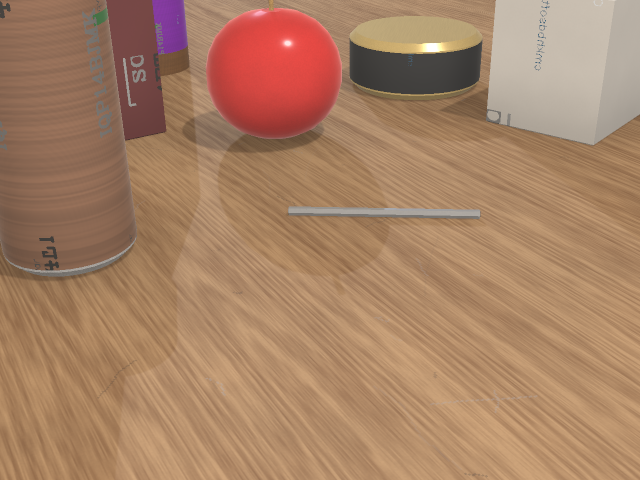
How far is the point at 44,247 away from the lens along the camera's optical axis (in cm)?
30.5

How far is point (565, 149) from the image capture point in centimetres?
42.6

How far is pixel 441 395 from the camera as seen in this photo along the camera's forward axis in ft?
0.809

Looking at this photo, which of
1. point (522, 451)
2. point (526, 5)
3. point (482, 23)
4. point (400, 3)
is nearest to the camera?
point (522, 451)

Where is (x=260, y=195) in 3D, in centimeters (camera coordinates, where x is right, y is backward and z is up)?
(-2.8, -38.0, 2.1)

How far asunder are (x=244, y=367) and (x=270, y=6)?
0.749 feet

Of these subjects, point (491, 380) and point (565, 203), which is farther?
point (565, 203)

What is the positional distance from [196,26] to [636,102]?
383mm

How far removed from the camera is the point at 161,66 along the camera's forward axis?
0.558 meters

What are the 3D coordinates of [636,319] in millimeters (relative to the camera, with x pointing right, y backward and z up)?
(110, -282, -28)

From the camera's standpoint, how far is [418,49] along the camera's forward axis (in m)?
0.486

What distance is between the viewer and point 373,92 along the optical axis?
51.0 centimetres

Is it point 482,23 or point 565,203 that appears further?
point 482,23

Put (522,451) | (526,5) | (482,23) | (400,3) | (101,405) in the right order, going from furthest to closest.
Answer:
(400,3) → (482,23) → (526,5) → (101,405) → (522,451)

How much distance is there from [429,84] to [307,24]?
10.8cm

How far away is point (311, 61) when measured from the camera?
409 millimetres

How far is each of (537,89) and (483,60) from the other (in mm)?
152

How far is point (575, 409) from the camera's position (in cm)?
24.0

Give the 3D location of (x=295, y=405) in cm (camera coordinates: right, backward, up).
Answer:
(-0.7, -24.3, -5.0)

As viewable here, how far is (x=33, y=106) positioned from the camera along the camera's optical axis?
280mm

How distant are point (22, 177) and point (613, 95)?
0.301m

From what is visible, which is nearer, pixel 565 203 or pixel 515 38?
pixel 565 203

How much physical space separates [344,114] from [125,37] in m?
0.133
